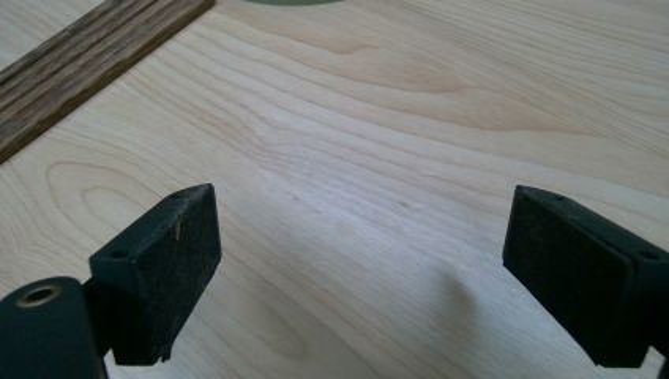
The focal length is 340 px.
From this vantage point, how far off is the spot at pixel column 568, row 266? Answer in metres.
0.072 m.

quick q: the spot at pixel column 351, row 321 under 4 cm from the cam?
No.

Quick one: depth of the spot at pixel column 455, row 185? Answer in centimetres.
13.1 cm.

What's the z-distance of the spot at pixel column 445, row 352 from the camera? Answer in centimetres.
10.4 cm.

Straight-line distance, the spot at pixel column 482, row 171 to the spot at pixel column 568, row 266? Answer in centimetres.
6.7 cm.

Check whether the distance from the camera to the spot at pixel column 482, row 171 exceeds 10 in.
No.

